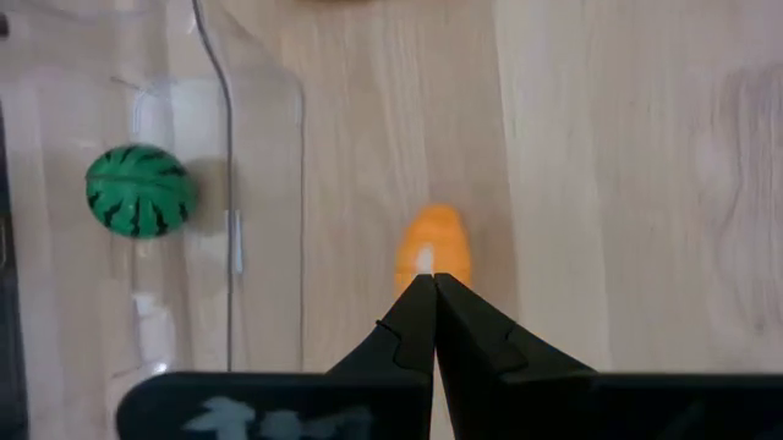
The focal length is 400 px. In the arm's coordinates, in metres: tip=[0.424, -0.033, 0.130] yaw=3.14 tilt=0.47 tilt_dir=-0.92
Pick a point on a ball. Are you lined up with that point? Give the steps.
Ball: pixel (140, 182)
Going straight down, the gripper lands at: (477, 254)
Error right in the image ≈ -0.188 m
Error up in the image ≈ 0.042 m
Image right, in the arm's axes = (cos(yaw), sin(yaw)) = (cos(3.14), sin(3.14)) = (-1.000, 0.002)
Image up, in the arm's axes = (-sin(yaw), cos(yaw)) = (-0.002, -1.000)
Move = error right * image right + error up * image up = -0.188 * (-1.000, 0.002) + 0.042 * (-0.002, -1.000) = (0.188, -0.042) m
Goal = tip + move = (0.424, -0.033) + (0.188, -0.042) = (0.612, -0.075) m
Distance to move = sqrt(0.188^2 + (-0.042)^2) = 0.193 m
Lined up (within 0.02 m)? 0.193 >= 0.02, so no
